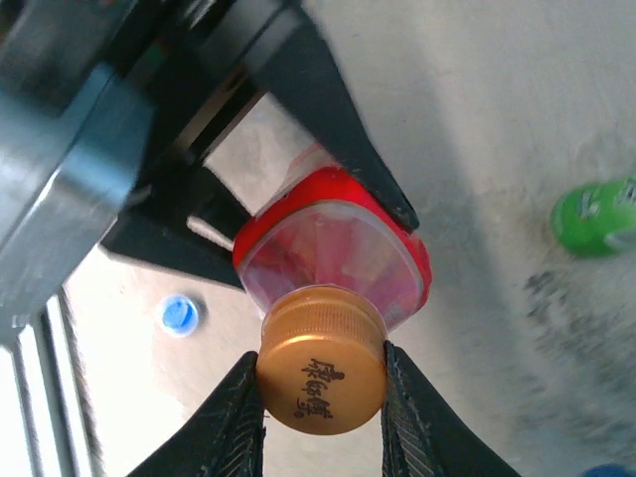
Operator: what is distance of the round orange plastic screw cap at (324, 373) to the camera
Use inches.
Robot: 3.2
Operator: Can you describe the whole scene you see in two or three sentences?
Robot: My black ribbed fingers reach in from the bottom and hold a round orange piece with dark markings, while another dark gripper at the upper left holds a see-through item with a red rim. Behind them is a pale, blurry surface with a green object at the right and small blue items at the left and bottom right.
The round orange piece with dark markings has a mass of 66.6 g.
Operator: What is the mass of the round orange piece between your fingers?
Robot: It is 66.6 g.
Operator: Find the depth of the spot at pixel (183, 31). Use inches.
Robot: 3.8
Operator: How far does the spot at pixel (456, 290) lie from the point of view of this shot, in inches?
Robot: 13.4
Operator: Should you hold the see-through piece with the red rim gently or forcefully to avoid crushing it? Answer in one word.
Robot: Gently
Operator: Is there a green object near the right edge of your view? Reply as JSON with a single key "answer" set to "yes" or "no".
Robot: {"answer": "yes"}
